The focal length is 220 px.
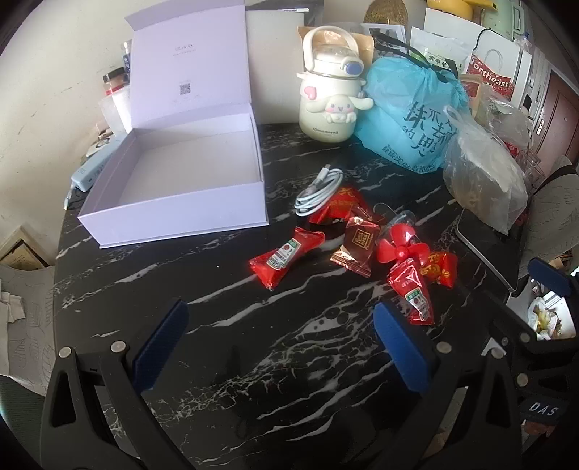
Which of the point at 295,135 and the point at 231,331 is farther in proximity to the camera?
the point at 295,135

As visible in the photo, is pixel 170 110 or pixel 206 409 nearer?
pixel 206 409

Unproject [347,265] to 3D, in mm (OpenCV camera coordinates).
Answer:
(64, 32, 207)

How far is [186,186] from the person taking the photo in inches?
10.98

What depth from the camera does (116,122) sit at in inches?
13.21

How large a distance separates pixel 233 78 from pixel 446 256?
1.299ft

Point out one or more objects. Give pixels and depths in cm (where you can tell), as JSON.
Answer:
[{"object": "black marble table", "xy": [253, 362], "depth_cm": 15.7}, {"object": "brown candy packet", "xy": [356, 246], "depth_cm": 21.0}, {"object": "small red fan", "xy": [398, 250], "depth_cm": 19.3}, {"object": "cream cartoon bottle", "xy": [331, 105], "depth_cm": 26.9}, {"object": "blue plastic bag", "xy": [413, 119], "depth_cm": 23.3}, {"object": "coiled white cable", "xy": [318, 192]}]

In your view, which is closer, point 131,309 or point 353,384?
point 353,384

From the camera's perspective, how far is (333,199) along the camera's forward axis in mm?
222

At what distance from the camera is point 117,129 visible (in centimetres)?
35.2

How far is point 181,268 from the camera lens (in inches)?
8.21

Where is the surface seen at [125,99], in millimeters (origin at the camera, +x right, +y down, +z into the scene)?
(-297, -252, 285)

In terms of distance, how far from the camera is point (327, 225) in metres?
0.244

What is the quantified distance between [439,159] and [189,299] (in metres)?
0.413

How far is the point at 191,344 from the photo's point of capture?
16.3 cm

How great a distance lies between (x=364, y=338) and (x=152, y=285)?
0.208 meters

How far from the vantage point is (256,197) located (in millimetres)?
208

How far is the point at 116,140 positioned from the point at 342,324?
51.4cm
